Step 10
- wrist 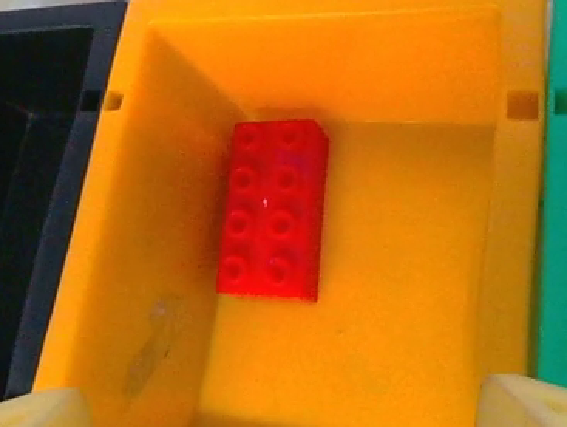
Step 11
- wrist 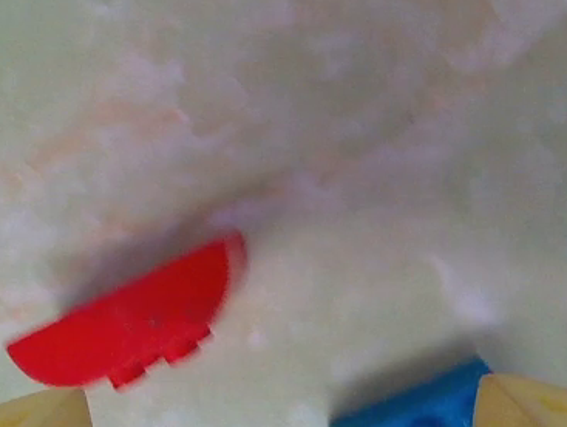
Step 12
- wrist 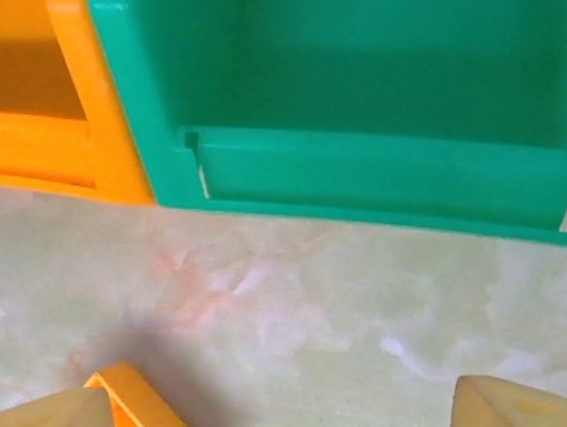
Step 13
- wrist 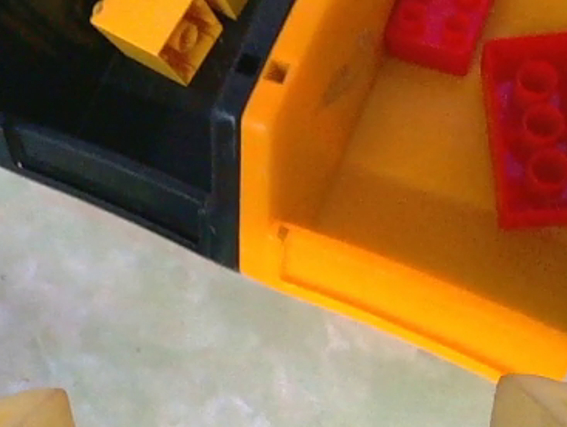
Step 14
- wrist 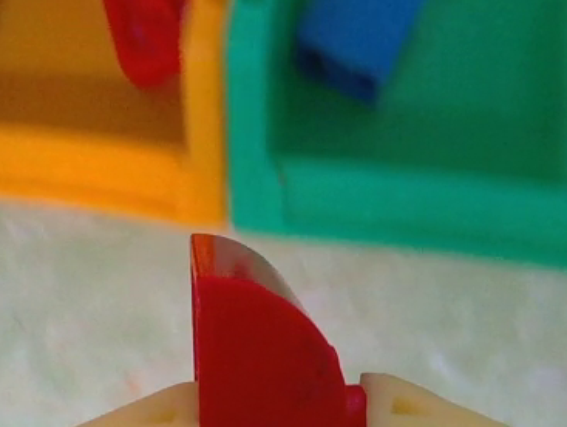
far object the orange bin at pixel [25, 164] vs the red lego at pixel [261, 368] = The orange bin.
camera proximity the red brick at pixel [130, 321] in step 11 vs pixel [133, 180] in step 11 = The red brick at pixel [130, 321] in step 11.
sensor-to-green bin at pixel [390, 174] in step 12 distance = 14.4 centimetres.
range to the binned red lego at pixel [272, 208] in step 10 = 21.2 centimetres.
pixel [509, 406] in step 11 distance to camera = 8.3 centimetres.
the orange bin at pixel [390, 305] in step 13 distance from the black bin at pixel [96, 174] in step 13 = 11.7 centimetres.
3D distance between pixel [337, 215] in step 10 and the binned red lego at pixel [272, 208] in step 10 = 2.7 centimetres.
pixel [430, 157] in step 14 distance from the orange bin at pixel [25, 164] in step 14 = 13.6 centimetres.
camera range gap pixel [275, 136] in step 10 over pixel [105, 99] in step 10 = 3.9 centimetres.
